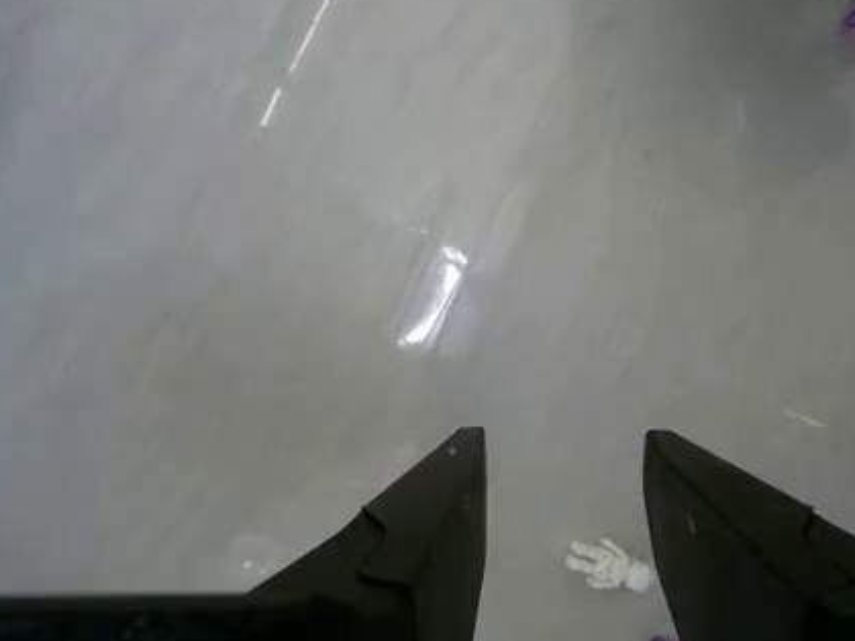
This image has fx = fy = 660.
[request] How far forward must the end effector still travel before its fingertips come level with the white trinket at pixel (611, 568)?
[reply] About 12.0 centimeters along the axis.
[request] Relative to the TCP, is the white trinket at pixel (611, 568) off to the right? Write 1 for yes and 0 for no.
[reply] 1
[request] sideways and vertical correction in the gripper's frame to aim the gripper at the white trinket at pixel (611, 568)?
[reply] Move 3.1 centimeters to the right and 11.8 centimeters down.
